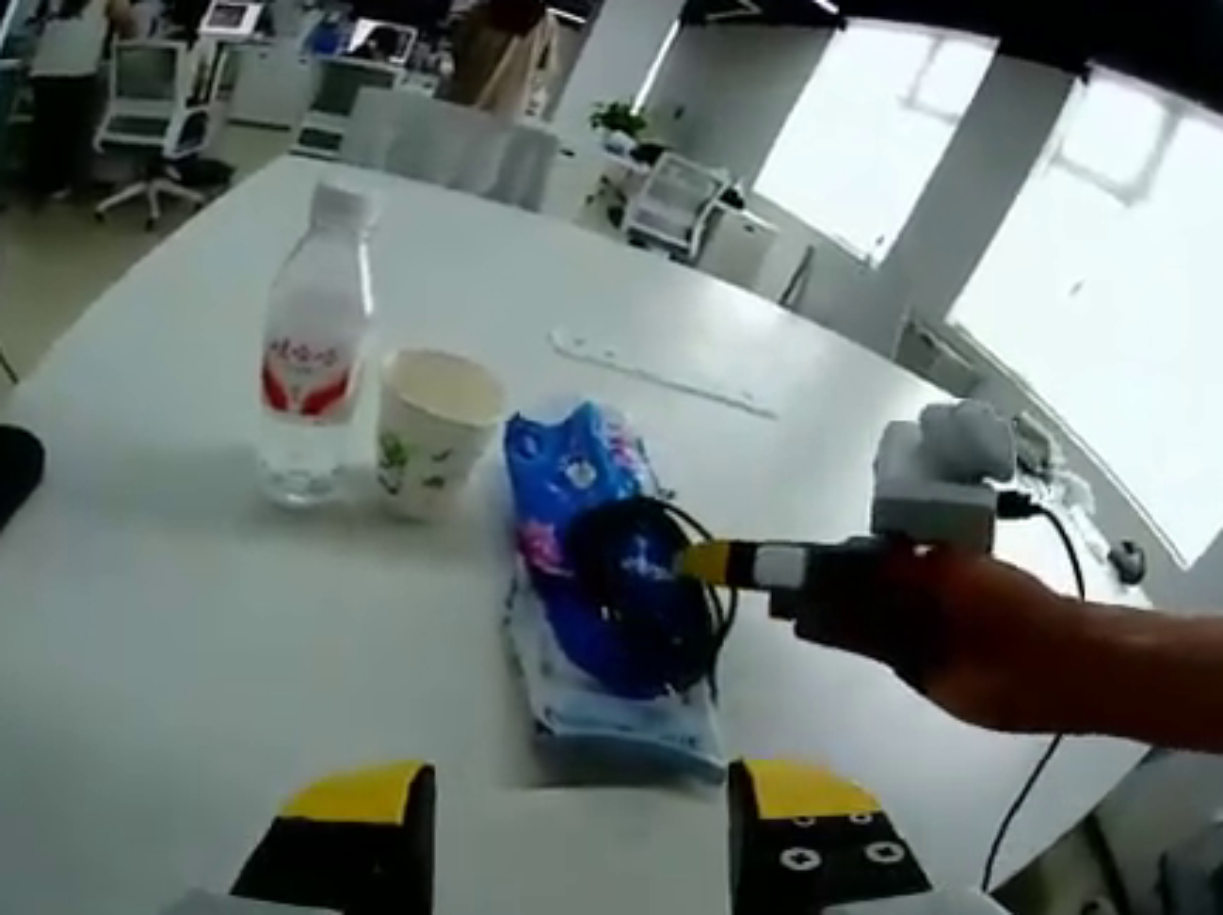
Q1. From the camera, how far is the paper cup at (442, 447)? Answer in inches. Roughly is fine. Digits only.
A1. 12

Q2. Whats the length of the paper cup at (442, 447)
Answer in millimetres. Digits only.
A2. 94

